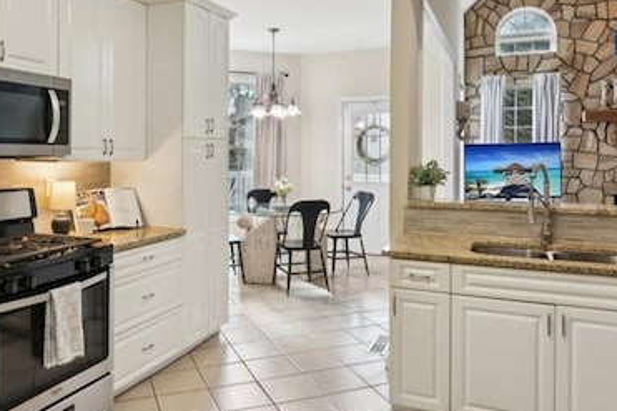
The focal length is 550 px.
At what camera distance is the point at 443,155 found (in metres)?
5.77

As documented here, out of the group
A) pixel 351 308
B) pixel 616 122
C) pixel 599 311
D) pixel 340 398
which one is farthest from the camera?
pixel 616 122

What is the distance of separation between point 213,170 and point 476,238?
1.83 metres

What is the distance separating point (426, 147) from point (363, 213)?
45.5 inches

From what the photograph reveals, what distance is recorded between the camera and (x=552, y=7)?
6197 millimetres

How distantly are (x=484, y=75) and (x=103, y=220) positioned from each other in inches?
190

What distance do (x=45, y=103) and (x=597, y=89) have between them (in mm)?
5626

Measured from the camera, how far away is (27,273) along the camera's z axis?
89.6 inches

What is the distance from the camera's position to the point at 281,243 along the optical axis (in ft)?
18.8

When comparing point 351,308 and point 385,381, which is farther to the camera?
point 351,308

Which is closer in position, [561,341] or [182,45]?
[561,341]

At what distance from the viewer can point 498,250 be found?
3216mm

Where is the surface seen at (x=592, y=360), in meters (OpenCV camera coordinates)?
(1.25, 0.67, 2.61)

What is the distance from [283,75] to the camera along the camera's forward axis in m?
7.47

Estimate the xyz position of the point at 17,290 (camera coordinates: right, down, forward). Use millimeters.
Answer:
(-1209, 348, 2251)

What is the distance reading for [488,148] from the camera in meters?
6.36

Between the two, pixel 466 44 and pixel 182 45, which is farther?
pixel 466 44

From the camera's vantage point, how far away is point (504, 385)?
9.08 ft

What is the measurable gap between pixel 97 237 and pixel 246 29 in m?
3.48

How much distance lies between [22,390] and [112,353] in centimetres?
61

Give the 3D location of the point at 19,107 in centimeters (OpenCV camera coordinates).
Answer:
(-140, -48, 255)

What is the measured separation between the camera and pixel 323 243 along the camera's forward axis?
5989 mm

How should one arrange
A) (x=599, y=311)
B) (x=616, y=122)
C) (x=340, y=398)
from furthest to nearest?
(x=616, y=122) > (x=340, y=398) > (x=599, y=311)
